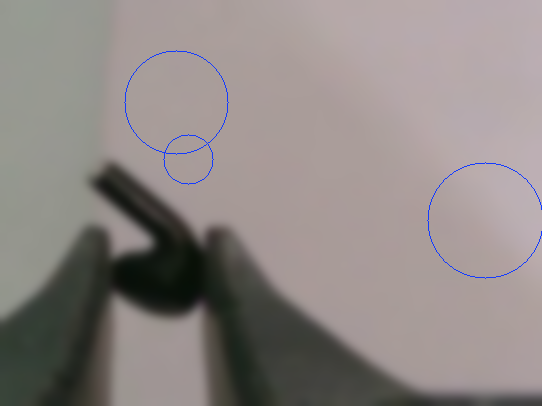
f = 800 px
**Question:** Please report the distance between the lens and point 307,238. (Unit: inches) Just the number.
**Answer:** 29.3

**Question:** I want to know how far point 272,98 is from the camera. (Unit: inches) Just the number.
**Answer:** 28.8

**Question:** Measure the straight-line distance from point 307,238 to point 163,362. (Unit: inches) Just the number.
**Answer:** 7.8

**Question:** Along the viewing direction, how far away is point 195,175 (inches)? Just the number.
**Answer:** 30.0

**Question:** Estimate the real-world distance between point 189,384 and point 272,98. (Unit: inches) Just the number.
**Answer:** 11.6

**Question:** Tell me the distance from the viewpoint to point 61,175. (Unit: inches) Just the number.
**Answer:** 28.1

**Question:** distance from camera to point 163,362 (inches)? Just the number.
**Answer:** 31.6

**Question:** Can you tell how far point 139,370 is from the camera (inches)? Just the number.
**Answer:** 32.0

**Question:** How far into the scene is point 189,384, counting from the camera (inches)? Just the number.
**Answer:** 31.4

